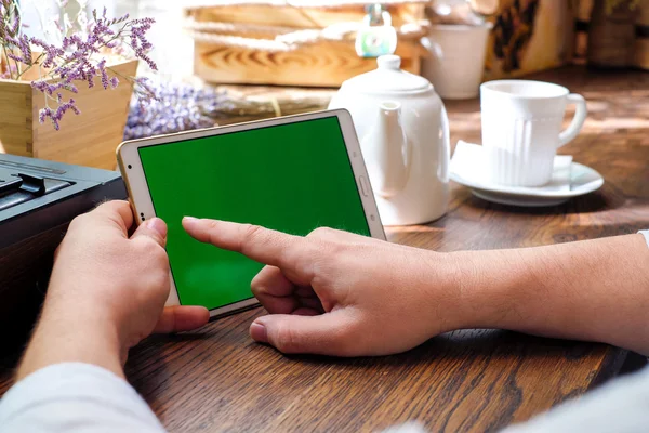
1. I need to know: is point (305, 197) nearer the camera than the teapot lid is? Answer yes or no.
yes
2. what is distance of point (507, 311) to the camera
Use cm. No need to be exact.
86 centimeters
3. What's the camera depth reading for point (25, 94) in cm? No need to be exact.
99 centimeters
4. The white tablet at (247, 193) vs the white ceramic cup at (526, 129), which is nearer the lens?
the white tablet
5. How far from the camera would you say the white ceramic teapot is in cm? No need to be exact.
105 centimeters
